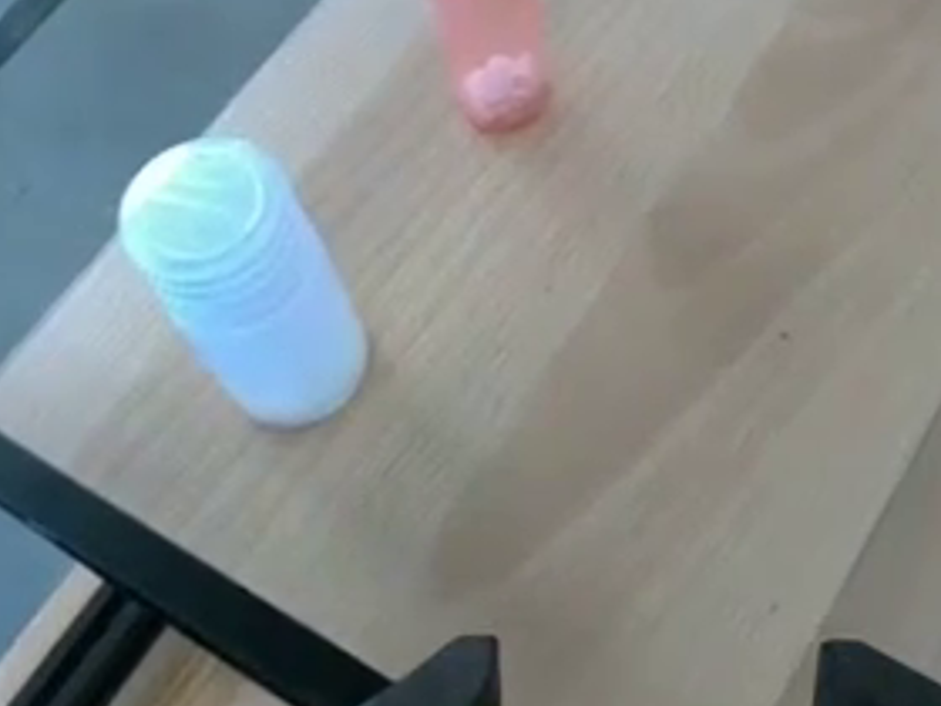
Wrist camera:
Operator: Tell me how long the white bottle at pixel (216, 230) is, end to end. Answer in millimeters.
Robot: 63 mm
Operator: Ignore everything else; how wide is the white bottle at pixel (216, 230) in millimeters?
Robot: 33 mm
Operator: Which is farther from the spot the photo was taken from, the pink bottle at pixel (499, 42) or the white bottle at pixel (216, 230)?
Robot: the pink bottle
